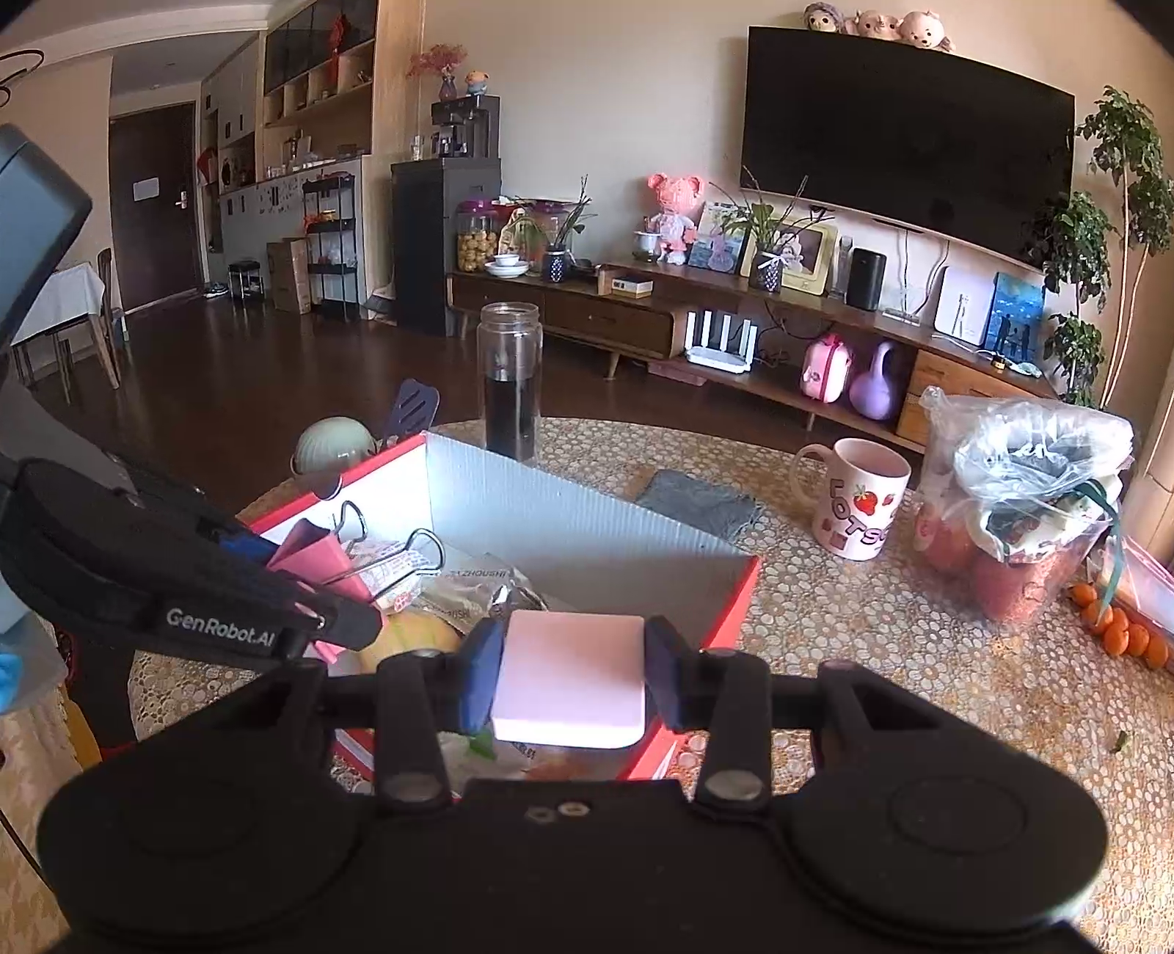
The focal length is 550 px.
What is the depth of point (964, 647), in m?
0.38
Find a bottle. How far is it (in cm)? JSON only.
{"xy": [511, 329], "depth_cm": 50.3}
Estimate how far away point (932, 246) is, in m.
1.45
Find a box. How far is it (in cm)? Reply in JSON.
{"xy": [287, 256], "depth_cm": 288.4}
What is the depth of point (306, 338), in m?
2.66
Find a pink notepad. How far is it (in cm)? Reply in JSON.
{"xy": [572, 671], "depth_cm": 13.3}
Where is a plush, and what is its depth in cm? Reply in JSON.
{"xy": [679, 194], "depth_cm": 185.8}
